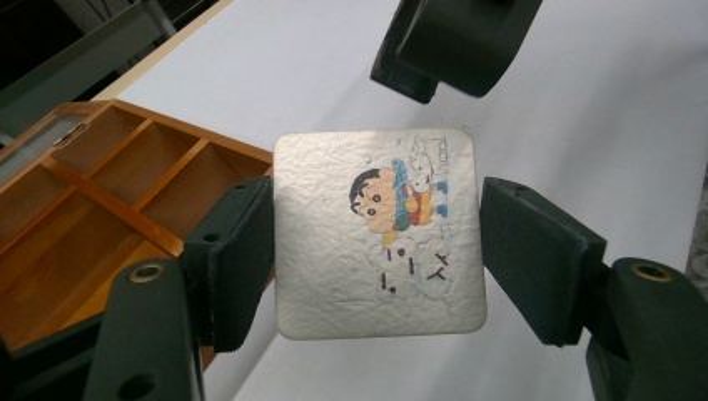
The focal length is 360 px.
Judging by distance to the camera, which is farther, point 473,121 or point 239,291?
point 473,121

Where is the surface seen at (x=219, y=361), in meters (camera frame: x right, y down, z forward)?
(-0.069, 0.082, 0.183)

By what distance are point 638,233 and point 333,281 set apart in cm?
16.1

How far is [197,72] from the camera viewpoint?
38.0 cm

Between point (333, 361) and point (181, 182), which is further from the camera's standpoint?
point (181, 182)

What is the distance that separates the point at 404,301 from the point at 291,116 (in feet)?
0.766

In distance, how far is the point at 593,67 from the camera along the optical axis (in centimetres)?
24.2

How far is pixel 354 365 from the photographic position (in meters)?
0.166

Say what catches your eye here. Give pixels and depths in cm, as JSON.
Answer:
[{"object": "square silver tile", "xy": [379, 234], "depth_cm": 9.2}, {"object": "wooden tray", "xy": [102, 201], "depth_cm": 20.4}]

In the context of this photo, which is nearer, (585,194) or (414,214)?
(414,214)

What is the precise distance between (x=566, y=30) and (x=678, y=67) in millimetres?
78

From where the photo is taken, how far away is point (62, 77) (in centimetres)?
138.4

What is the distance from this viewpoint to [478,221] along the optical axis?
0.305ft

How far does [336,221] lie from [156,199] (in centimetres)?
14.9

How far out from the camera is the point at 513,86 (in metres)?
0.251

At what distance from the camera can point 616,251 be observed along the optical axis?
167mm

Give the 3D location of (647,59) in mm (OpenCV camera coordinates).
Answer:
(191, -92, 235)

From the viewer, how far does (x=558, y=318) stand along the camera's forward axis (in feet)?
0.231
